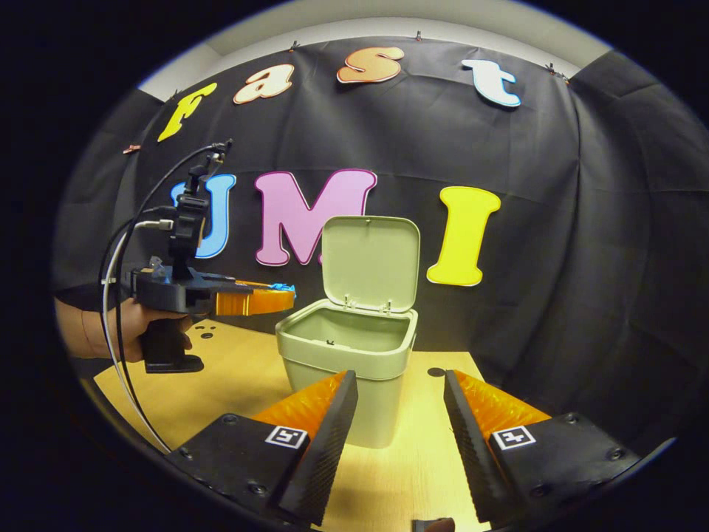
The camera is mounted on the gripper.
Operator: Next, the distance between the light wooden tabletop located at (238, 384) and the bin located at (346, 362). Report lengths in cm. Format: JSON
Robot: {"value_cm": 46.5}
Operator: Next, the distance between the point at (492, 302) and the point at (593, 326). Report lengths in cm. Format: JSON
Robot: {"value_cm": 34.0}
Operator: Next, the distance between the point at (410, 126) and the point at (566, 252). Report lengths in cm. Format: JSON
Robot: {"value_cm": 62.3}
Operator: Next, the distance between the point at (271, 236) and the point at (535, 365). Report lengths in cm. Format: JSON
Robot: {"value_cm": 96.0}
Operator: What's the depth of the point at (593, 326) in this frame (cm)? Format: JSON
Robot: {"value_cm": 37.4}
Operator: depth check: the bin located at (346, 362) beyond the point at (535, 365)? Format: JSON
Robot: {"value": false}
